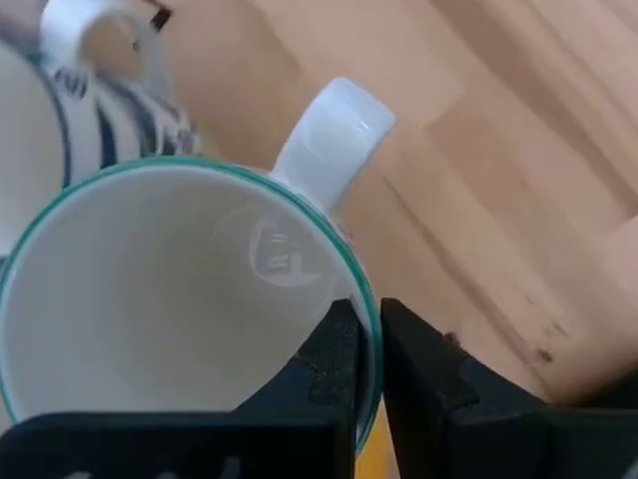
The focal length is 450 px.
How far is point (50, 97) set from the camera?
0.503ft

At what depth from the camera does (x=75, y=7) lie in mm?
158

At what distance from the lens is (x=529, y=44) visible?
13.16 inches

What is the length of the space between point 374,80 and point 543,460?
14.28 inches

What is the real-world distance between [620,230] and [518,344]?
11.9cm

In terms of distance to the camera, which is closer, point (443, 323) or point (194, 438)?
point (194, 438)

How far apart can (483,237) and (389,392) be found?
0.300 meters

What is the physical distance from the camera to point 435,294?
383mm

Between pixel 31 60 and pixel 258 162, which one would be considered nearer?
pixel 31 60

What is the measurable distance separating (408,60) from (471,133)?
0.253 ft

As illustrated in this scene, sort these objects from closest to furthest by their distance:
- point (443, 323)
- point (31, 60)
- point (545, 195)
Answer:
point (31, 60)
point (545, 195)
point (443, 323)

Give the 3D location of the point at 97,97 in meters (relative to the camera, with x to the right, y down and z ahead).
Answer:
(-0.085, -0.054, 0.173)

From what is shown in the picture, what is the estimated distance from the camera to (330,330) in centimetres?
8.7

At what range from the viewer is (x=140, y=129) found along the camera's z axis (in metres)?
0.194

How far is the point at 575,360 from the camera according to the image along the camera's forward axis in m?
0.362

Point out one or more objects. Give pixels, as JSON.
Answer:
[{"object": "handle", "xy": [332, 132]}]

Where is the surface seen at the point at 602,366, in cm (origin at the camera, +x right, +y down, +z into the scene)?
(23.0, 10.3, 35.6)

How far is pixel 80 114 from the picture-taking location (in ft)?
0.532
